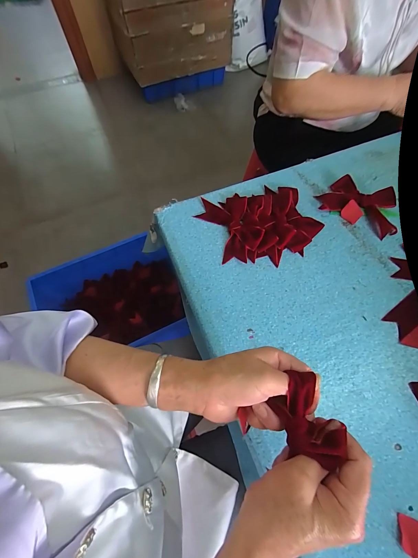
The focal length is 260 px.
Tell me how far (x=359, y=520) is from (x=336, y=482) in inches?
0.97

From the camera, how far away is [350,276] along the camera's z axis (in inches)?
16.88

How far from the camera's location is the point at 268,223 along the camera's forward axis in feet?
1.501

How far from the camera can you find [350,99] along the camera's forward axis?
52.4 cm

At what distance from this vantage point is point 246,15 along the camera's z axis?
1660 millimetres

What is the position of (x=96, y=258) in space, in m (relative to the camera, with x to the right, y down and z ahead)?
(-0.445, -0.082, 1.029)

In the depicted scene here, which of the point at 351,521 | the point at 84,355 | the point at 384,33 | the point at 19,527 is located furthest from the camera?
the point at 384,33

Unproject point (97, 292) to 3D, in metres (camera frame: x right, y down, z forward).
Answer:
(-0.481, 0.059, 1.131)

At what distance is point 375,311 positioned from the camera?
0.403 meters

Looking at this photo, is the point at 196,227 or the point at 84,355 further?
the point at 196,227

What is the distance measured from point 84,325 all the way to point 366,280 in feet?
1.401

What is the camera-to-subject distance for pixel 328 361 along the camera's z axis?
1.220 ft

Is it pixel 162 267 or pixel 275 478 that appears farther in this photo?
pixel 162 267

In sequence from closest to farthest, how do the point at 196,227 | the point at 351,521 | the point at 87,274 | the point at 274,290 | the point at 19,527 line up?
1. the point at 19,527
2. the point at 351,521
3. the point at 274,290
4. the point at 196,227
5. the point at 87,274

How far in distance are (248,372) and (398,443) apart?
0.251m

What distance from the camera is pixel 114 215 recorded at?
1.454 m

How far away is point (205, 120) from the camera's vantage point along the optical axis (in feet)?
5.685

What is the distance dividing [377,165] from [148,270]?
36.51 inches

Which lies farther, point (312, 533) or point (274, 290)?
point (274, 290)

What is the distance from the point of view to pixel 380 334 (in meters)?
0.388

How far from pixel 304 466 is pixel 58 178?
181.9 cm

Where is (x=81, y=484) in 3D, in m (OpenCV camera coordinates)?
(-0.089, 0.143, 0.181)

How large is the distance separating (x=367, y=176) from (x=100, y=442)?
2.012 ft
